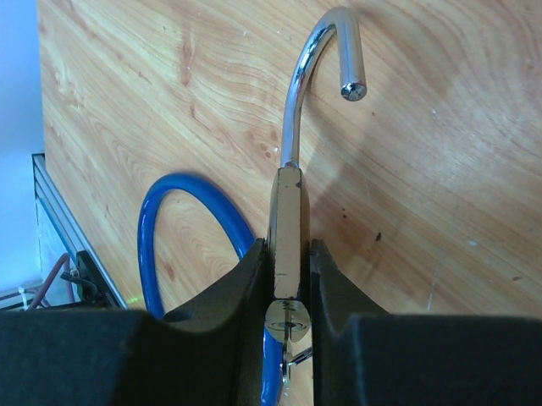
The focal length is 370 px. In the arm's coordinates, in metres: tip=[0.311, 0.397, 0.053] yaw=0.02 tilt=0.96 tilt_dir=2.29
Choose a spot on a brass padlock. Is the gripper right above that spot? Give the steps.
Brass padlock: pixel (289, 220)
Spot straight below the gripper: (339, 233)
Offset right in the picture ~ 0.013 m, ignoring height (the point only appears left of the landing spot because of the viewpoint)
Offset up in the picture ~ 0.017 m
Picture right, in the arm's axes = (cos(yaw), sin(yaw)) = (cos(0.02), sin(0.02)) = (1.000, 0.020)
Picture up, in the arm's axes = (-sin(yaw), cos(yaw)) = (-0.020, 1.000)
Move = offset right * picture right + offset up * picture up = 0.013 * (1.000, 0.020) + 0.017 * (-0.020, 1.000) = (0.013, 0.017) m
Target = tip + move = (0.311, 0.397) + (0.013, 0.017) = (0.324, 0.414) m
Length of the move = sqrt(0.013**2 + 0.017**2) = 0.021 m
Lined up (within 0.02 m)? 0.021 >= 0.02, so no
